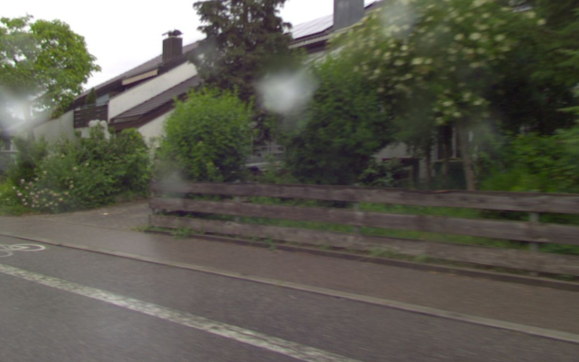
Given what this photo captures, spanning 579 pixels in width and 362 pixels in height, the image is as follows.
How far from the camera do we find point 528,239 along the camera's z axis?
21.6ft

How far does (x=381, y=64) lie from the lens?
8.46 meters

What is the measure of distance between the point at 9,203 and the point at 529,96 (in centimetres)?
1116

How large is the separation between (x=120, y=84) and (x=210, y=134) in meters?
20.3

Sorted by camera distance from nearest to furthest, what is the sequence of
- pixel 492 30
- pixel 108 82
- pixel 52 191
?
pixel 492 30 < pixel 52 191 < pixel 108 82

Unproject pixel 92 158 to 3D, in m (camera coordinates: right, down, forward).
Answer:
(-5.08, -0.57, 13.04)

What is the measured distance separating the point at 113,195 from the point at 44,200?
6.02 feet

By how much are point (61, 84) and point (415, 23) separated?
56.8 ft

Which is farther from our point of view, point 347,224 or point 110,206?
point 110,206

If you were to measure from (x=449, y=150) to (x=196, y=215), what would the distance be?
5832 millimetres

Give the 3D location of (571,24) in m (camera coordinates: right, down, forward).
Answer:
(4.04, -2.20, 8.06)

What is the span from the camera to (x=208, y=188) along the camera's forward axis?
8.30 meters

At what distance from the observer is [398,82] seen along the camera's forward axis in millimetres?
8920

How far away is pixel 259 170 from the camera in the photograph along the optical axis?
10723 millimetres

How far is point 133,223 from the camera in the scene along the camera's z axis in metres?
9.99

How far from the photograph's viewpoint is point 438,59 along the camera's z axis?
26.9 feet

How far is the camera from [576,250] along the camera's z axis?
6.14 m

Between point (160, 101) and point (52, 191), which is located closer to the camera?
point (52, 191)

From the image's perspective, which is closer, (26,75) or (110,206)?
(110,206)

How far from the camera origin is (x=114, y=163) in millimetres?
13251

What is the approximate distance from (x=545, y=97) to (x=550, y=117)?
6.26 ft

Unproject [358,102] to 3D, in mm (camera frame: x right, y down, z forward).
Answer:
(1041, -1174, 8194)

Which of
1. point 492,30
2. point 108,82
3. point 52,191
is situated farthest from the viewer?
point 108,82
